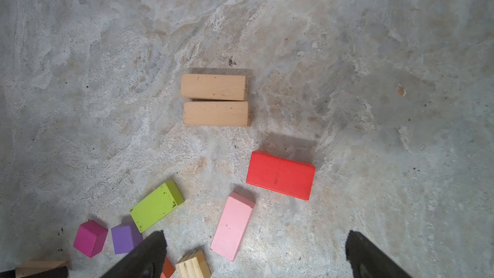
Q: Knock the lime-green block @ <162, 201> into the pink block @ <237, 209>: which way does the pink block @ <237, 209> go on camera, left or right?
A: right
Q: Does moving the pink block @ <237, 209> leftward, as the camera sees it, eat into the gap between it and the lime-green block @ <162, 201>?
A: yes
